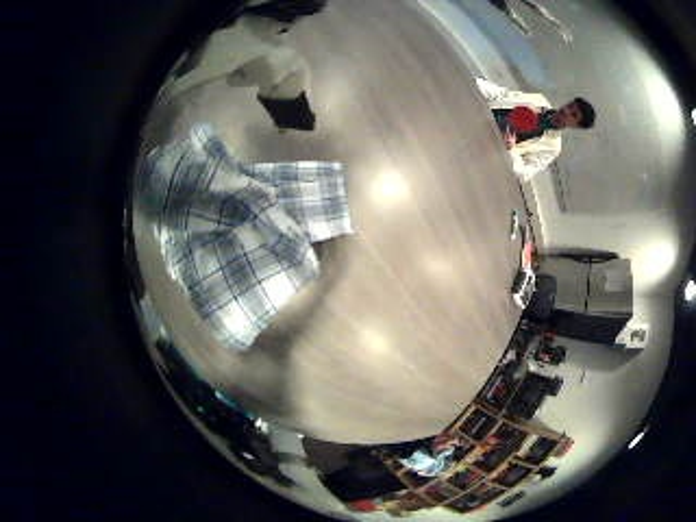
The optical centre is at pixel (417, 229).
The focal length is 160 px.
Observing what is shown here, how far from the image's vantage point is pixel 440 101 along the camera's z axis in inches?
15.36

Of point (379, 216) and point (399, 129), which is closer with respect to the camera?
point (379, 216)

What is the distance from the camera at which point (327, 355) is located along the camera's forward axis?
206 millimetres

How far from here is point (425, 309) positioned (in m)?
0.330

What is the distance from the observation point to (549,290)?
1238 mm

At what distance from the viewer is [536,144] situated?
819 mm

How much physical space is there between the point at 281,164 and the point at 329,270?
0.173 m

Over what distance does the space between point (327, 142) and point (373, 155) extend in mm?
82

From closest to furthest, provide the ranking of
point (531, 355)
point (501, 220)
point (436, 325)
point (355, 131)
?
point (355, 131)
point (436, 325)
point (501, 220)
point (531, 355)

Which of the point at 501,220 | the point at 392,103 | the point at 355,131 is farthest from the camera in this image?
the point at 501,220

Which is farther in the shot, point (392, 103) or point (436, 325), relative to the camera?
point (436, 325)

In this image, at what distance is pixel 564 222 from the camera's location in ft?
4.786

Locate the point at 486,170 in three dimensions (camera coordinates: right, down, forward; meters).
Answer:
(0.229, -0.197, 0.503)

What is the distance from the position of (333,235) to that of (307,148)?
0.143 m

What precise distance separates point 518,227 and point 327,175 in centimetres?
74.3

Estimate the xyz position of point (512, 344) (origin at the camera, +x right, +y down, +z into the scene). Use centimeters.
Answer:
(119.4, 145.1, 160.2)

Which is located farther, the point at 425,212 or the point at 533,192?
the point at 533,192

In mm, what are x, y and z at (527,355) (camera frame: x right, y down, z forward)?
(1267, 1452, 1340)

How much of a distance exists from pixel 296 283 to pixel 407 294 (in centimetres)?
20.6

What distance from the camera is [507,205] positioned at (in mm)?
595

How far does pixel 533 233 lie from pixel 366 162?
2.220 m

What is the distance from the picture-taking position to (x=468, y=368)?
43.6cm

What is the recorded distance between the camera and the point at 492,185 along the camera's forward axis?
0.525 m
